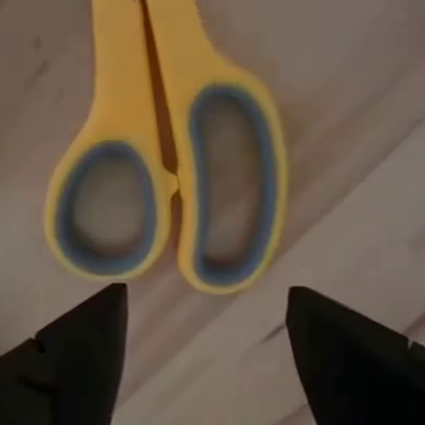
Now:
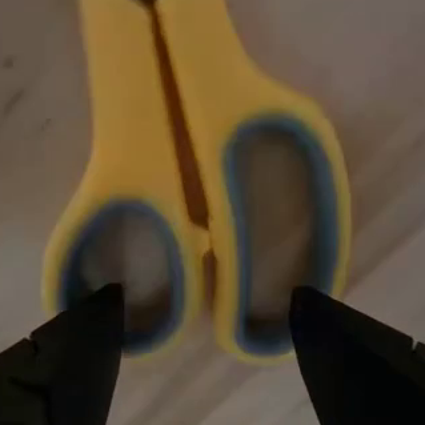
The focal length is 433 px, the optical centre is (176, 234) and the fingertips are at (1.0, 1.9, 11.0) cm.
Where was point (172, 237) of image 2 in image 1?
[148, 177]
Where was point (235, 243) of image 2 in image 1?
[196, 185]
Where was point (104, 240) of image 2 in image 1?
[95, 181]
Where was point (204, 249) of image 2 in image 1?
[173, 190]
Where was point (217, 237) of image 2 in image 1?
[183, 181]
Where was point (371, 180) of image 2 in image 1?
[305, 154]
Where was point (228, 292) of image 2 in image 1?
[189, 228]
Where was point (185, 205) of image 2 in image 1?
[160, 156]
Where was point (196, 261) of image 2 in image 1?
[166, 198]
